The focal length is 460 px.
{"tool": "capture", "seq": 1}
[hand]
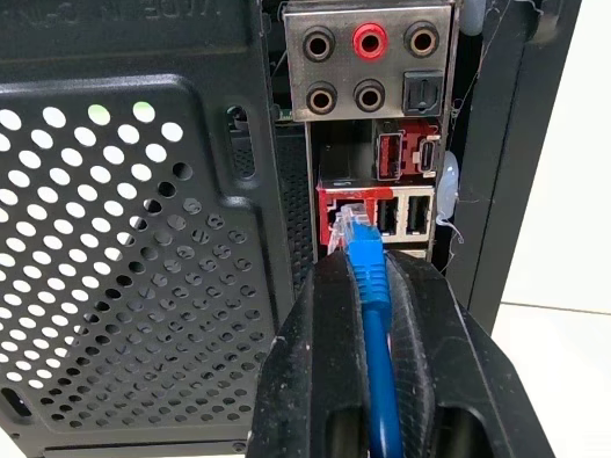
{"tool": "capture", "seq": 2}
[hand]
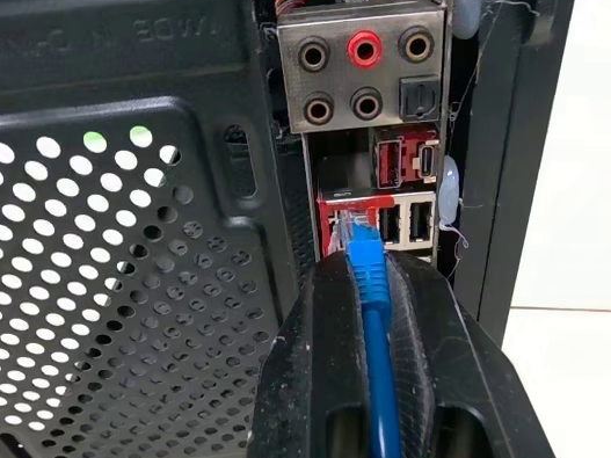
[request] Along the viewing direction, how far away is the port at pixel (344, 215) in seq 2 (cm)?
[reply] It's roughly 11.8 cm from the lens.
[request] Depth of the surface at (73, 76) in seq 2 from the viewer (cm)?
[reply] 9.9 cm.
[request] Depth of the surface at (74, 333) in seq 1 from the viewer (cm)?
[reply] 15.6 cm, roughly.
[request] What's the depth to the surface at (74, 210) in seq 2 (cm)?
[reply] 11.8 cm, roughly.
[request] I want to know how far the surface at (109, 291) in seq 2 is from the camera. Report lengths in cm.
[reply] The depth is 13.4 cm.
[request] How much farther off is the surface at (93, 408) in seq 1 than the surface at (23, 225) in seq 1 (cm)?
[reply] It's 5.4 cm deeper.
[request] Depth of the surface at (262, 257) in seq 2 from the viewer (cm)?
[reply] Depth: 13.1 cm.
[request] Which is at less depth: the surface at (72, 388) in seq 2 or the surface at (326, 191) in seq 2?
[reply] Pretty sure it's the surface at (326, 191) in seq 2.
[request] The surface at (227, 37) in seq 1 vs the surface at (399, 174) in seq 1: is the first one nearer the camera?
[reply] yes
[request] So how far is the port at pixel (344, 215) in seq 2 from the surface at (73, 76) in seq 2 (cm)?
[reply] I'd say 6.9 cm.
